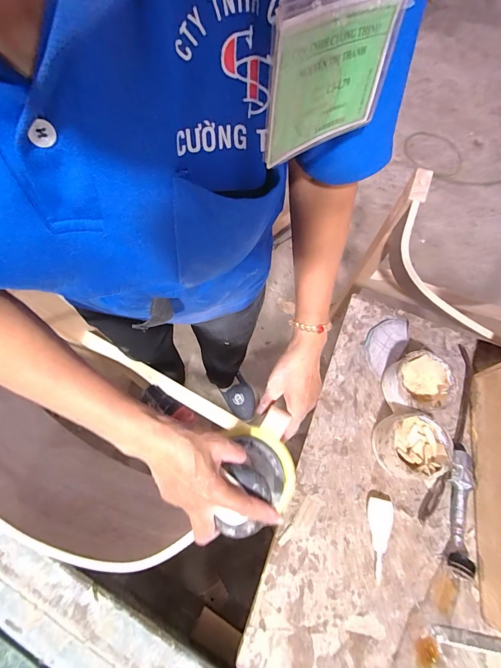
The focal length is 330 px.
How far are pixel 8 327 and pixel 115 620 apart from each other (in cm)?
34.5

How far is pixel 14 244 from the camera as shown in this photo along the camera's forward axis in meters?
0.189

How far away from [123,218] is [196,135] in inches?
2.43

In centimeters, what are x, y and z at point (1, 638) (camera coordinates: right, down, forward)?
(-27.1, 33.1, 35.7)

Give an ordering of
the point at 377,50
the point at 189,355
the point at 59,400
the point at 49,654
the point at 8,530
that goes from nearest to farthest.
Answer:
the point at 377,50 < the point at 59,400 < the point at 49,654 < the point at 8,530 < the point at 189,355

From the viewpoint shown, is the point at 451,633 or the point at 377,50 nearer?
the point at 377,50

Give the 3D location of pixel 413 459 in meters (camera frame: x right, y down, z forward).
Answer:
(0.216, 0.166, 0.434)

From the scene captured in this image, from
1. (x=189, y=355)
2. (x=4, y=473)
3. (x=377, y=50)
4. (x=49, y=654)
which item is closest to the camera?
(x=377, y=50)

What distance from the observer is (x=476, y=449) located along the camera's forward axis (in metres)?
0.469

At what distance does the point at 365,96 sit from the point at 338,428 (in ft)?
1.328

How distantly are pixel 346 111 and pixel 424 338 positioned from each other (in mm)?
439

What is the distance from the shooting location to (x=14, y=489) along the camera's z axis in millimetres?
431

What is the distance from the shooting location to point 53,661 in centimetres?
35.3

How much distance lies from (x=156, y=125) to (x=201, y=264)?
86 mm

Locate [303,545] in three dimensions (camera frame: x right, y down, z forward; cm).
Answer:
(6.9, 27.4, 42.5)

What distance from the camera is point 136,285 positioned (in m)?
0.249

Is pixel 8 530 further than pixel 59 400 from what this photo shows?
Yes

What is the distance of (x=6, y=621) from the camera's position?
364 mm

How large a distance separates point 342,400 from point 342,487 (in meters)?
0.121

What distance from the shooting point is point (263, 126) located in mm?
162

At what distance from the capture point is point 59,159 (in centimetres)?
15.9

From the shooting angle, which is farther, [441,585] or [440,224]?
[440,224]

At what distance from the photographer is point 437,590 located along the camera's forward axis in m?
0.414
